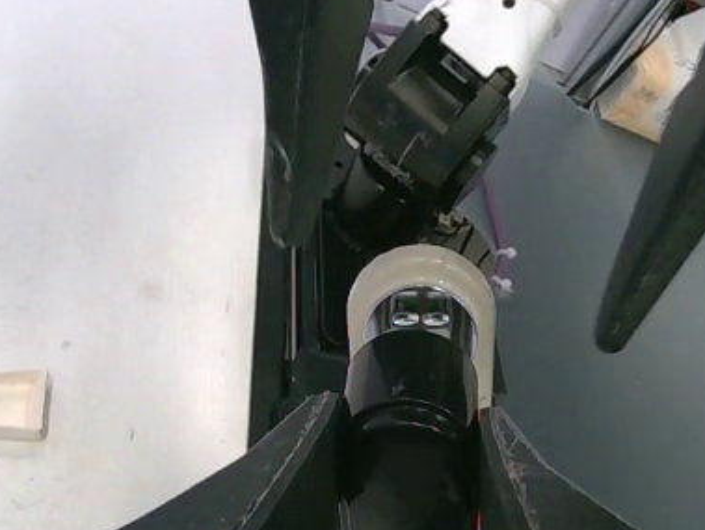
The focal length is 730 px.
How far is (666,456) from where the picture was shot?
0.488 metres

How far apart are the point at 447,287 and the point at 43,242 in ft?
0.986

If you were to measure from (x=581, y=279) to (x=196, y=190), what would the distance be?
299 millimetres

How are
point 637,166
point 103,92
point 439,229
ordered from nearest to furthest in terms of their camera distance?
point 103,92
point 439,229
point 637,166

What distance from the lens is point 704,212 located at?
133 mm

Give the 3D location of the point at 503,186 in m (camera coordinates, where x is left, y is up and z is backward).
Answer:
(-0.125, 0.064, -0.601)

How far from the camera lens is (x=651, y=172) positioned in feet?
0.505

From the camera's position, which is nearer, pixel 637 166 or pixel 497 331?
pixel 497 331

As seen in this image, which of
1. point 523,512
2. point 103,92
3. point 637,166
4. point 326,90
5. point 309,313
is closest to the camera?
point 523,512

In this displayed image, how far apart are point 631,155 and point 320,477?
69.4cm

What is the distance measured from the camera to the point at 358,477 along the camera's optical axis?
9.9 cm

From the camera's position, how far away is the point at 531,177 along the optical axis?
2.049ft

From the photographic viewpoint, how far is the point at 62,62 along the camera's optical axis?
1.620 feet

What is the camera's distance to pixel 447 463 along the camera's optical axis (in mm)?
111

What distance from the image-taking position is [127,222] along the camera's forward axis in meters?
0.436

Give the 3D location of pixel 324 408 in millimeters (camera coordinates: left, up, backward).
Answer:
(5, -26, -133)

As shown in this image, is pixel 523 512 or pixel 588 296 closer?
pixel 523 512

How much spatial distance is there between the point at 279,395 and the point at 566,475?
0.618 feet

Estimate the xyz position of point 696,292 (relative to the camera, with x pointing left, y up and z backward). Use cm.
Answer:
(-30.6, -2.4, -62.3)

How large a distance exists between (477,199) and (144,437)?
0.325 m

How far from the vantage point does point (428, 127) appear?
1.263ft

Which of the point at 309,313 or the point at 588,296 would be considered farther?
the point at 588,296

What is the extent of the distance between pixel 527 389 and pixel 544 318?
69 millimetres
